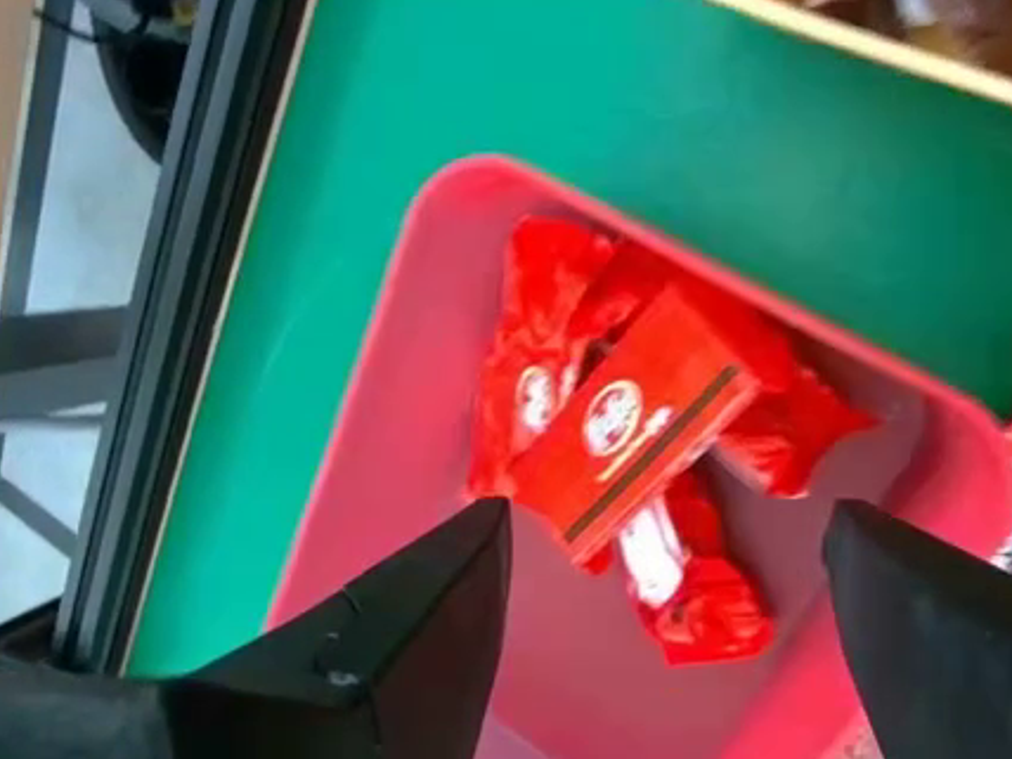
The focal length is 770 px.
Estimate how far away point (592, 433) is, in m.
0.19
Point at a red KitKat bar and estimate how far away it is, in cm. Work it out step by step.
Pixel: (672, 384)
Opposite edges: (584, 383), (675, 474)
Size in pixels = √((675 - 584)² + (474 - 383)²) = 129 px
Physical size ≈ 3.1 cm
Distance from the camera = focal length · physical size / size in pixels = 770 · 3.1 / 129 = 18.5 cm
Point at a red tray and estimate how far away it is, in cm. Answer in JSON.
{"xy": [630, 738], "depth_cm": 24.3}
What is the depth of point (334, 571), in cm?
20.8
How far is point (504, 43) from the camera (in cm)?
21.2
